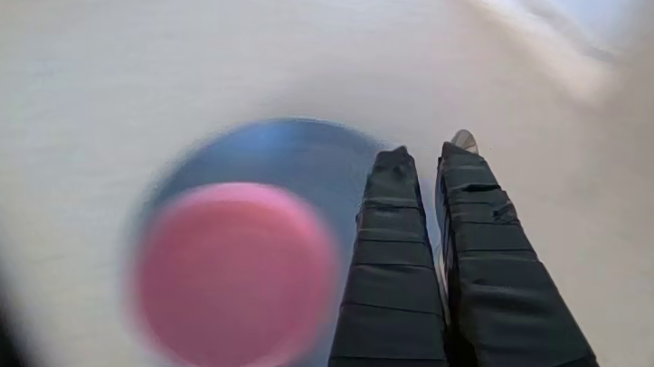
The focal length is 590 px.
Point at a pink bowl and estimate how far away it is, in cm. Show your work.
Location: (235, 272)
Edge pixels: (135, 273), (331, 290)
Span in the image = sqrt((331 - 135)**2 + (290 - 273)**2) = 197 px
Physical span ~ 11.6 cm
Depth = focal length * physical span / span in the image = 590 * 11.6 / 197 = 34.7 cm
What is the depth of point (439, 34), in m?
0.51
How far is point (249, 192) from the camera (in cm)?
36.9
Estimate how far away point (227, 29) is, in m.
0.49
